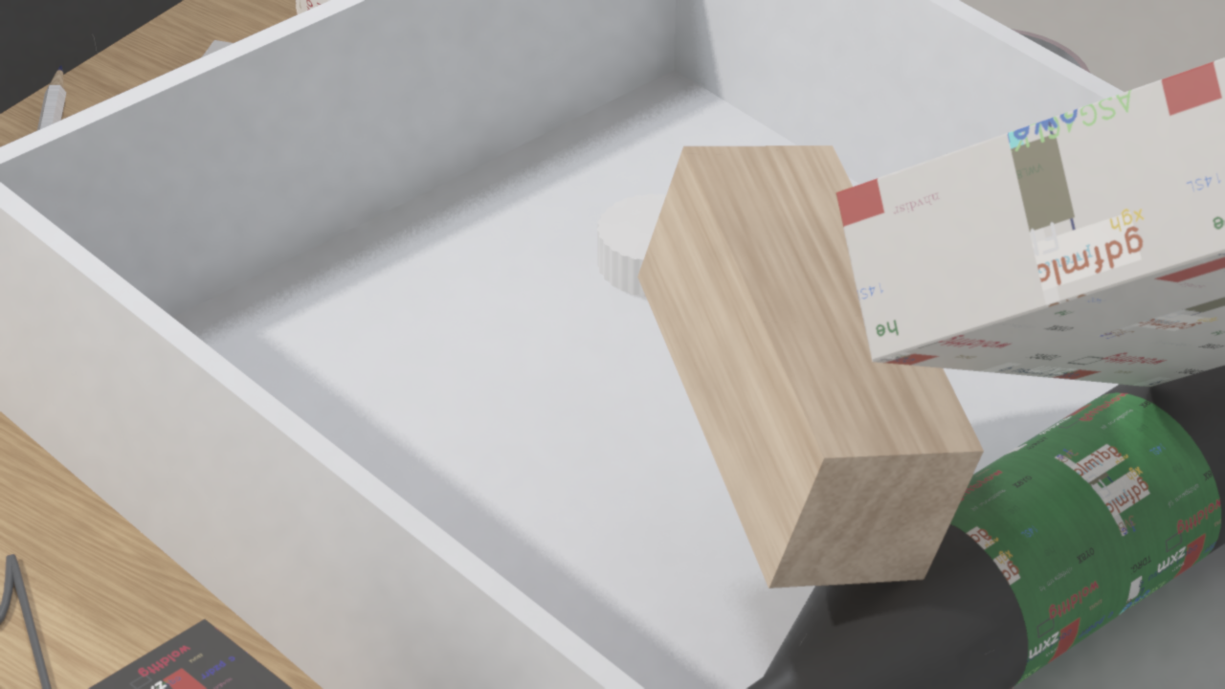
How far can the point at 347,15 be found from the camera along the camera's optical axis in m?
1.430

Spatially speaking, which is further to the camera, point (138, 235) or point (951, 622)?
point (138, 235)

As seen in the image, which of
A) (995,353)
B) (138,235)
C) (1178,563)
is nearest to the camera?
(995,353)

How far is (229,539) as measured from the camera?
1.275 metres

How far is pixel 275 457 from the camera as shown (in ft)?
3.985

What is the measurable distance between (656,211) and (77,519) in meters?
0.303

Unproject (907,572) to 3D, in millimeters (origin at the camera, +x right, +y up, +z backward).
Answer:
(108, -83, -1196)

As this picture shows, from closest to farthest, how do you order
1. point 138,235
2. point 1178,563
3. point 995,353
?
point 995,353 < point 1178,563 < point 138,235

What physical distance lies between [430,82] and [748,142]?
0.535ft

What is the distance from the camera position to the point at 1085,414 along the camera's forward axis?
128.2cm

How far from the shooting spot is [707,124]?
156.5cm

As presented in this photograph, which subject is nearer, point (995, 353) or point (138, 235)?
point (995, 353)

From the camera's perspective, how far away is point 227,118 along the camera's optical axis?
1410 mm

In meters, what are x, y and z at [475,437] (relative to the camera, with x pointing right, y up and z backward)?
(-0.058, -0.039, -1.381)

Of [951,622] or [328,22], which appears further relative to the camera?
[328,22]

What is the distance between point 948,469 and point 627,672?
179mm

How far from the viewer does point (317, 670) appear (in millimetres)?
1264

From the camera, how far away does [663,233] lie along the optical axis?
125.8 cm

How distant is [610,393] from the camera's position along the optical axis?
1404mm

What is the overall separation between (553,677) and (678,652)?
0.540 ft

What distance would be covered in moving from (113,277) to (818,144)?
0.398 meters

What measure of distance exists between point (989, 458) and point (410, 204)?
30.9cm

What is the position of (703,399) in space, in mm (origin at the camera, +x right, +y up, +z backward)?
(34, -21, -1227)
